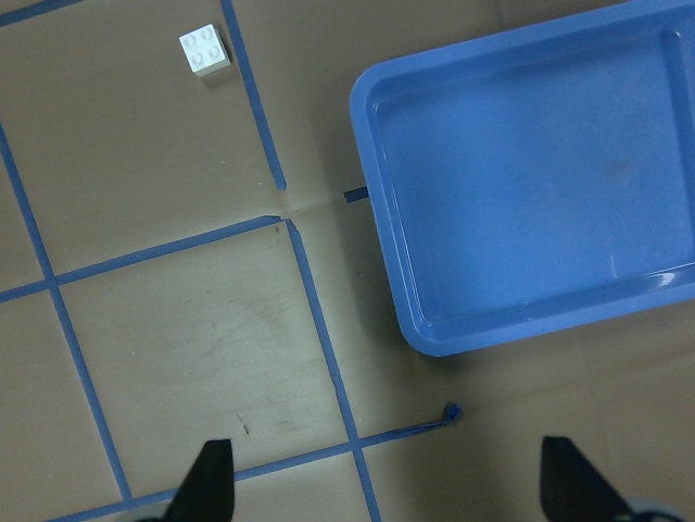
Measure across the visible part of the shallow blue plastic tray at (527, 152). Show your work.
Actual span ≈ 26.4 cm
Opposite edges: (516, 30), (584, 322)
Span in the image = √((584 − 516)² + (322 − 30)²) = 300 px
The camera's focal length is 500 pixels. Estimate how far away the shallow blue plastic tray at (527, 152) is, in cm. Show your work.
Distance from the camera = focal length × actual span ÷ span in the image = 500 × 26.4 ÷ 300 = 44.0 cm
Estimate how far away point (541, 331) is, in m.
0.459
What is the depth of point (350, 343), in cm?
49.3
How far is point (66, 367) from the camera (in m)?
0.496
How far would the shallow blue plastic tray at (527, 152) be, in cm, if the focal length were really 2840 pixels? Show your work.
Distance from the camera = focal length × actual span ÷ span in the image = 2840 × 26.4 ÷ 300 = 249.9 cm
